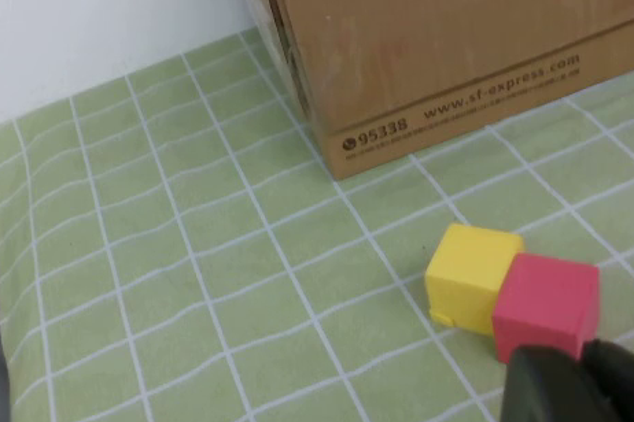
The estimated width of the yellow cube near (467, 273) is 3.3 centimeters.
